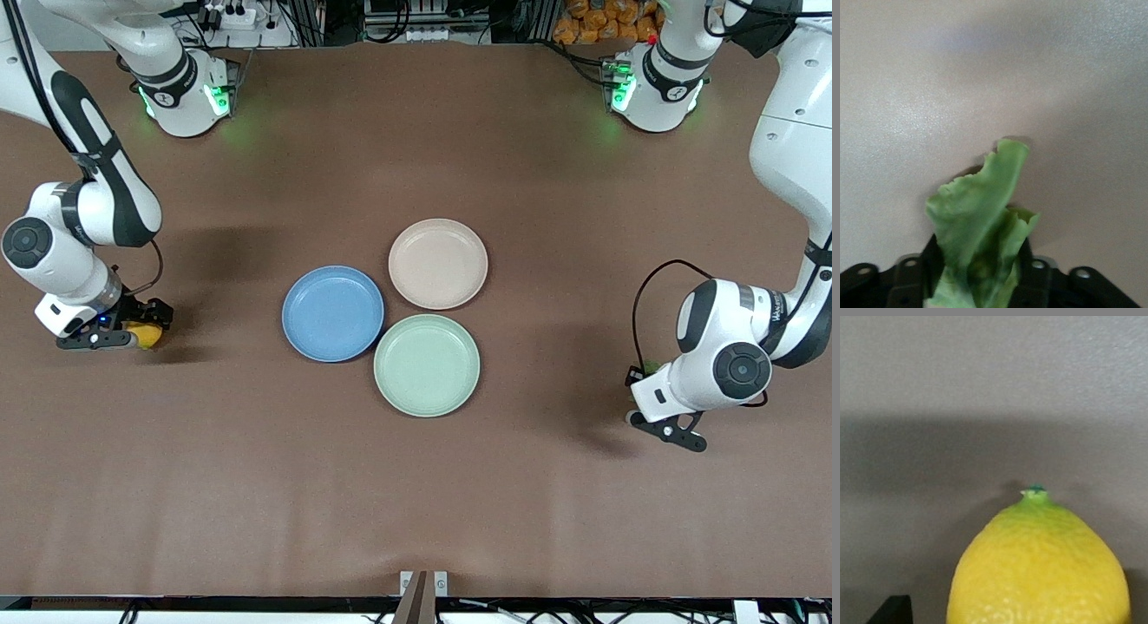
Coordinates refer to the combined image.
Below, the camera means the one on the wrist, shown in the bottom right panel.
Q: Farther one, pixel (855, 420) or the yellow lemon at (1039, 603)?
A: pixel (855, 420)
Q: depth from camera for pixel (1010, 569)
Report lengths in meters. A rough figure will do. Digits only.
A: 0.12
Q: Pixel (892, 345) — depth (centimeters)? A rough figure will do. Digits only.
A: 17
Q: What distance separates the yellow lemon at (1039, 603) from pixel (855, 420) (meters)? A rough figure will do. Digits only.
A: 0.10
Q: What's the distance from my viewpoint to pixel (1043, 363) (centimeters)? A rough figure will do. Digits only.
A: 16
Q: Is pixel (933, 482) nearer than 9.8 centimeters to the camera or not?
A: no
